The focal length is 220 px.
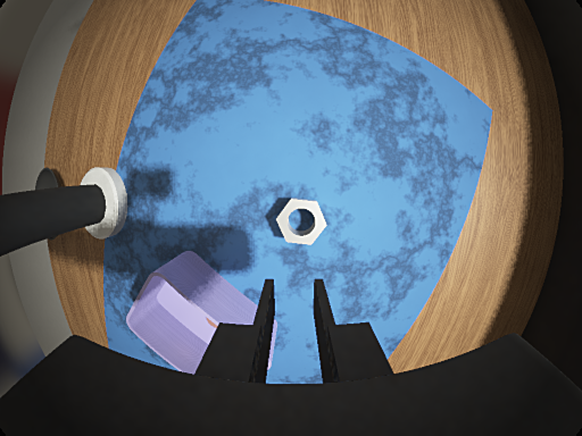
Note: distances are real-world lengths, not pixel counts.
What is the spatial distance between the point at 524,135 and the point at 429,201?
0.229 meters

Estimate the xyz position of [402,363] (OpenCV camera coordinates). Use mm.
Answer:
(160, 209, 244)

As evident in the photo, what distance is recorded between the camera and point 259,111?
199 millimetres

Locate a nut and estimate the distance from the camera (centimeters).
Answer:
[301,235], 19.7 centimeters

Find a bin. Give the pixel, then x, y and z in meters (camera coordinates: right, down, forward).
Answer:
(179, 318), at (-0.140, 0.126, 0.236)

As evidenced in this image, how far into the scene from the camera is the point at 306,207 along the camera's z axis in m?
0.191

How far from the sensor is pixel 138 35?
18.3 cm

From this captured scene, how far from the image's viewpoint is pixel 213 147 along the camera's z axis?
206mm

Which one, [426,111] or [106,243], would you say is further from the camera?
[106,243]

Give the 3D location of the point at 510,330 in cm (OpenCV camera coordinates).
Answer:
(41.9, 21.6, 23.6)

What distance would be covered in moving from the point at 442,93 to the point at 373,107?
97mm

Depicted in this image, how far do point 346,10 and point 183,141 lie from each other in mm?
242

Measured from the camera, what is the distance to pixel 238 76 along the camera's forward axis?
19.3 centimetres

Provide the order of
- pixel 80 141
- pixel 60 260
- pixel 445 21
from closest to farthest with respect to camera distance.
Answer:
pixel 445 21
pixel 80 141
pixel 60 260

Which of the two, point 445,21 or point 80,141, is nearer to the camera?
point 445,21

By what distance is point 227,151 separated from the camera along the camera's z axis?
8.11 inches

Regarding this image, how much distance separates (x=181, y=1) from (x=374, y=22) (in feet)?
0.840

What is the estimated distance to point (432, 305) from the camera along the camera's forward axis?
0.227 metres

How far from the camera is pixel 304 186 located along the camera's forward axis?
20.9cm
